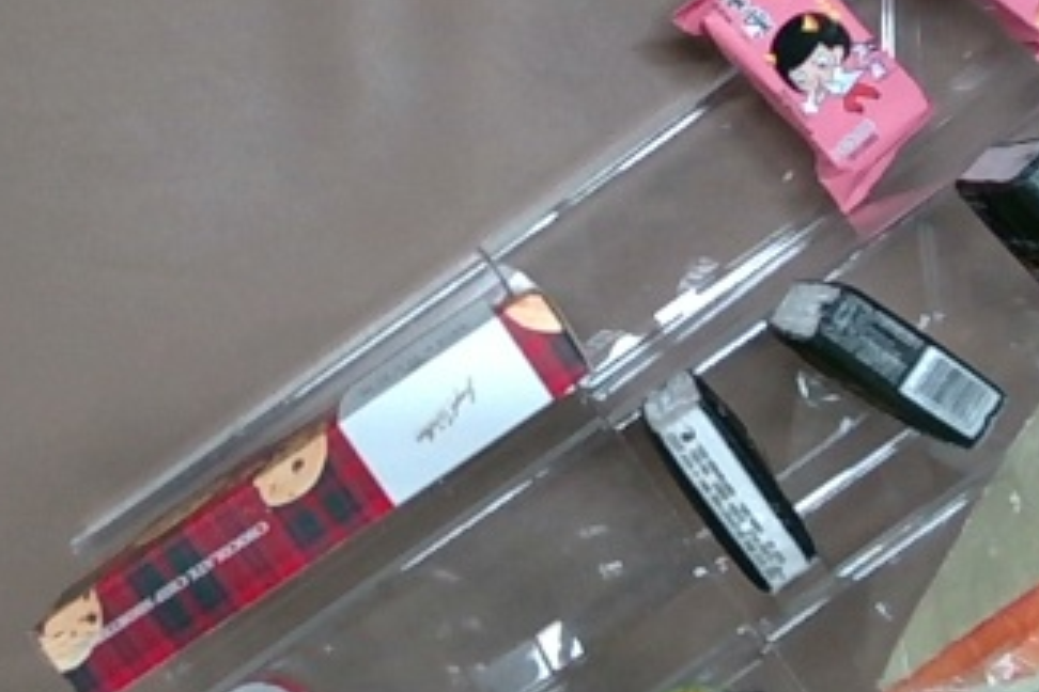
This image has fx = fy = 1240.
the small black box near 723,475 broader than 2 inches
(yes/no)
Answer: no
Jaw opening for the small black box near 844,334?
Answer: about 1.2 inches
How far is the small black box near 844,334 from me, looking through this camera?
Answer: about 17.2 inches
